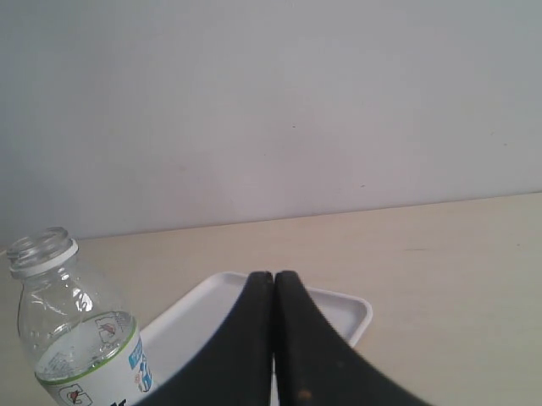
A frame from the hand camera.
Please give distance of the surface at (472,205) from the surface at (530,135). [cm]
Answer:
12.4 centimeters.
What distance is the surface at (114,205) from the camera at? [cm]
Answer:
90.5 centimeters.
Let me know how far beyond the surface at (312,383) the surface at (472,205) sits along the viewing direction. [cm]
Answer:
56.5 centimeters.
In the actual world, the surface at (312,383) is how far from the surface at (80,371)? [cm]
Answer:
26.1 centimeters.
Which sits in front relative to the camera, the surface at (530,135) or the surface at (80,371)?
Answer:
The surface at (80,371).
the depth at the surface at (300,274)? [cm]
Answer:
56.9 centimeters.
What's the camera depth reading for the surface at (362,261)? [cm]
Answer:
56.0 centimeters.
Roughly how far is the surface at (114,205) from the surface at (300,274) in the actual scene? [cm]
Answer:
51.0 centimeters.
